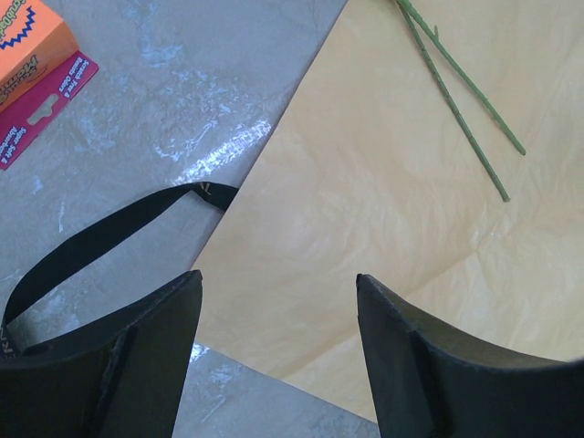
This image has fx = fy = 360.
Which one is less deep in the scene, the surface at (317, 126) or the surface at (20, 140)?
surface at (20, 140)
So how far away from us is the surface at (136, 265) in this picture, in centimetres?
27.3
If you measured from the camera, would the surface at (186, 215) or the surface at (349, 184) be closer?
surface at (186, 215)
